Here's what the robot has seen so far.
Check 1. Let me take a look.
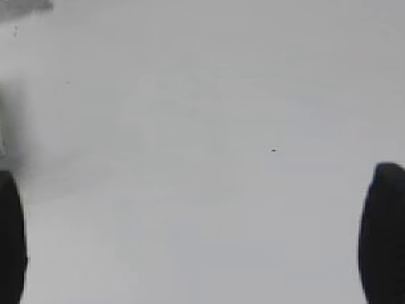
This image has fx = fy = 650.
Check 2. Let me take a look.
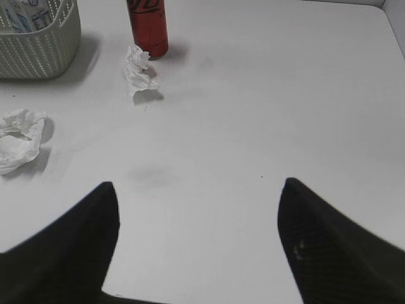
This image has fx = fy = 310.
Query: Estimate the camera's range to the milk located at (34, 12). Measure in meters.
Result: 0.486 metres.
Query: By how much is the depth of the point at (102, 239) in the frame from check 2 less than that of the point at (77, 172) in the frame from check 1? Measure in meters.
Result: 0.271 metres.
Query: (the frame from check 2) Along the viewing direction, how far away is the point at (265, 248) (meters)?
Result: 0.322 metres.
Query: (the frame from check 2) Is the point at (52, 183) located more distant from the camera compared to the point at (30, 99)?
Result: No.
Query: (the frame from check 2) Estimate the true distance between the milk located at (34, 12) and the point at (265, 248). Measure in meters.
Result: 0.479 metres.
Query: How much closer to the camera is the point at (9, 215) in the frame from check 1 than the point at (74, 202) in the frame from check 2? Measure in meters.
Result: 0.245 metres.
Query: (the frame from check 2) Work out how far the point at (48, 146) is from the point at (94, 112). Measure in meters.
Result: 0.075 metres.
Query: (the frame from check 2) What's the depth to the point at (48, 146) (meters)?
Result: 0.407 metres.
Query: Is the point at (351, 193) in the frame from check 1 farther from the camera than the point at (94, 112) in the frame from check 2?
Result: No.
